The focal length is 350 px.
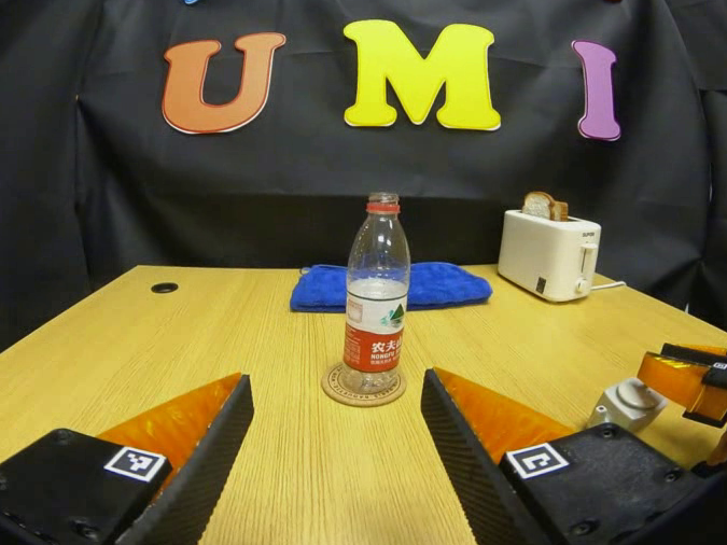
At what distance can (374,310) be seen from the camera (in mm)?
303

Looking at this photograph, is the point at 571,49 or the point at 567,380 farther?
the point at 571,49

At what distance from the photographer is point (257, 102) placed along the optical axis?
24.34 inches

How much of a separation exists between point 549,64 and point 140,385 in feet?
3.307

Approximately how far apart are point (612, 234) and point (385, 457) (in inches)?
30.84

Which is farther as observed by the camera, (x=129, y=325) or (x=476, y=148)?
(x=476, y=148)

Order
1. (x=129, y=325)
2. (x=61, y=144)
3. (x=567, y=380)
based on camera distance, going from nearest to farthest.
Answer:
(x=567, y=380) → (x=129, y=325) → (x=61, y=144)

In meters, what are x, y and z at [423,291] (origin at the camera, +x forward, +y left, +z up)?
(0.561, -0.100, -0.037)

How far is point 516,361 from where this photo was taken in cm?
39.0

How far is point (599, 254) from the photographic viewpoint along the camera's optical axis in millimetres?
710

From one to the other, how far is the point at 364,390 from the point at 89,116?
2.920 feet

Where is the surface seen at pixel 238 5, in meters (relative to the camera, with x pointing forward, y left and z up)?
(0.544, 0.300, 0.734)

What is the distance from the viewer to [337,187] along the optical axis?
67.5 centimetres

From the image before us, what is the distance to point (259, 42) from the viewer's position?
579 millimetres

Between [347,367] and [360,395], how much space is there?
0.119 ft

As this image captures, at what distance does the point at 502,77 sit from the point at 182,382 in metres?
0.852

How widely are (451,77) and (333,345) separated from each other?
2.118 ft

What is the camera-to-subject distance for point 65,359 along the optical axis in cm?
29.7

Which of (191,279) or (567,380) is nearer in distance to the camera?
(567,380)

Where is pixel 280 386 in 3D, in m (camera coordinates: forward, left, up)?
(0.339, 0.086, -0.140)

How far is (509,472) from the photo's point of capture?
0.076m

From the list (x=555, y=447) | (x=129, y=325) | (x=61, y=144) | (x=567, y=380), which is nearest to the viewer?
(x=555, y=447)

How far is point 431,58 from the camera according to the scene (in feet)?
1.937
